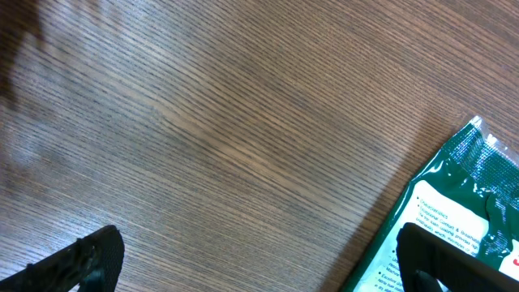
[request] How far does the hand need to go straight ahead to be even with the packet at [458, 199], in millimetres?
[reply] 66 mm
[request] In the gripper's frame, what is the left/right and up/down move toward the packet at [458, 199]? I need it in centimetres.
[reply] 12.9 cm right / 3.3 cm down
